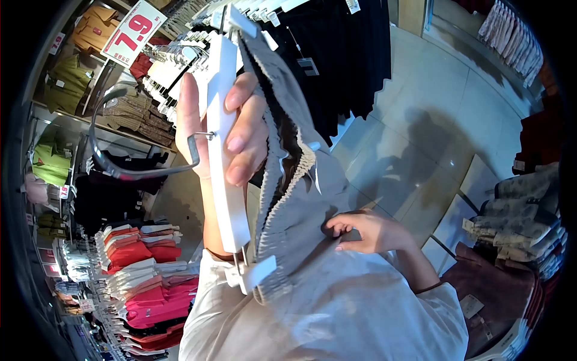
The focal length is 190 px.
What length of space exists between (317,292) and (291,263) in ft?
0.220

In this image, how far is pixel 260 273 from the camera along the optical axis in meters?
0.186

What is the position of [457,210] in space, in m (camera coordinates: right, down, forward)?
(1.284, 0.205, 0.983)

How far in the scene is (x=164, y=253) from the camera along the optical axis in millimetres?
1056

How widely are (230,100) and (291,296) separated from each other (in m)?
0.259

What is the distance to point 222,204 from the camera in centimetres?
14.5

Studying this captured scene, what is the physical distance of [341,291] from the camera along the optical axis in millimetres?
248

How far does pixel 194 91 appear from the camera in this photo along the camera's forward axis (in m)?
0.114

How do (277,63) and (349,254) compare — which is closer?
(277,63)

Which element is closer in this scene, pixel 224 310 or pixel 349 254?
pixel 224 310

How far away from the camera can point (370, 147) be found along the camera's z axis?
132.9 centimetres

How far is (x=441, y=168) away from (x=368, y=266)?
1.316 metres

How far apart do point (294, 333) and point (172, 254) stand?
1.440m

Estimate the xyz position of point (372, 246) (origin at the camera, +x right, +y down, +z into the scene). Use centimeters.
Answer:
(14.6, 11.2, 29.6)

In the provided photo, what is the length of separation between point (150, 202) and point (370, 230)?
9.676 ft

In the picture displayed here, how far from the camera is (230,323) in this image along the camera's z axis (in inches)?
7.39

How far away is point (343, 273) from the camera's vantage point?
0.980 feet

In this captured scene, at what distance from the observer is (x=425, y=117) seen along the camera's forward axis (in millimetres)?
1185

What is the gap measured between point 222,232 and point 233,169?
57mm

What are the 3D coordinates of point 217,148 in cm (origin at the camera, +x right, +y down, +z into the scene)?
(-5.8, -2.8, 13.8)
